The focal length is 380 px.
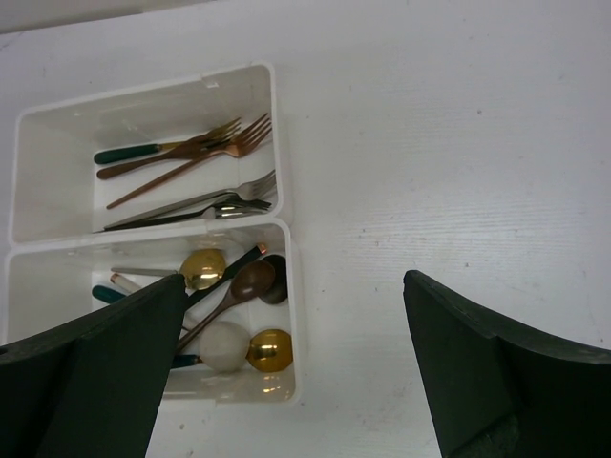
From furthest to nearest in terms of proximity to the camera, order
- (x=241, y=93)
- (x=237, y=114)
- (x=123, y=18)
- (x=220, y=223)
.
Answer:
(x=123, y=18) > (x=237, y=114) > (x=241, y=93) > (x=220, y=223)

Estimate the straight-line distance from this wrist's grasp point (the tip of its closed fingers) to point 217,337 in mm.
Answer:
227

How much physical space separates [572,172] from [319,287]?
260mm

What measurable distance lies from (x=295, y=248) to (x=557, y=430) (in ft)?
0.957

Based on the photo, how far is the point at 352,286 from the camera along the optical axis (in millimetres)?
368

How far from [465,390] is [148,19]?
54.7 cm

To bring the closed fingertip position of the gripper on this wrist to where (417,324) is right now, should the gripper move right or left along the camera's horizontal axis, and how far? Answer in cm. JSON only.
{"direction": "right", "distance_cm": 4.3}

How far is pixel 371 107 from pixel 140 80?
0.938 feet

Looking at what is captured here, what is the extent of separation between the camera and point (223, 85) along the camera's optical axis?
347 mm

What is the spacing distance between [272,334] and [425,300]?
10.47 inches

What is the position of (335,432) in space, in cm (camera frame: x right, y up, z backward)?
(2.6, -18.7, -34.9)

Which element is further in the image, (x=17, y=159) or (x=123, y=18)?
(x=123, y=18)

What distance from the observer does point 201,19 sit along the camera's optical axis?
0.457m

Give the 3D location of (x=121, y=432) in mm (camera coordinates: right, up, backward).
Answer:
(-48, -52, -97)

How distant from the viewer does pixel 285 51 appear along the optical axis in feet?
1.399

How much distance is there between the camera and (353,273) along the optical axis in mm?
370

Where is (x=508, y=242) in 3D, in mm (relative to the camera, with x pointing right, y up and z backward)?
(186, -10, -346)

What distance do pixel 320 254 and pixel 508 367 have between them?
30.9 cm

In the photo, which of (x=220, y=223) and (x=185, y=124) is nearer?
(x=220, y=223)

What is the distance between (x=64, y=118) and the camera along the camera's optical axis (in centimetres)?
38.4

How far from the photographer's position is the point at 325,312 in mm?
369

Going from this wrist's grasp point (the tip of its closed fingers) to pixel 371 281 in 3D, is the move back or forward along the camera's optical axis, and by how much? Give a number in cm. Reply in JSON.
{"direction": "forward", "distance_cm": 21.6}

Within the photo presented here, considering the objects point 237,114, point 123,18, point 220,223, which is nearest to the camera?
point 220,223

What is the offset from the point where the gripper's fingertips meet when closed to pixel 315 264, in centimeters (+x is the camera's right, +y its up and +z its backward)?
(1.3, -1.4, -23.0)

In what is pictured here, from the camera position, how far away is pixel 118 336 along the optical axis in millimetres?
96

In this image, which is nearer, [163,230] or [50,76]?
[163,230]

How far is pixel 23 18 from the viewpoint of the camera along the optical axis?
48.2 cm
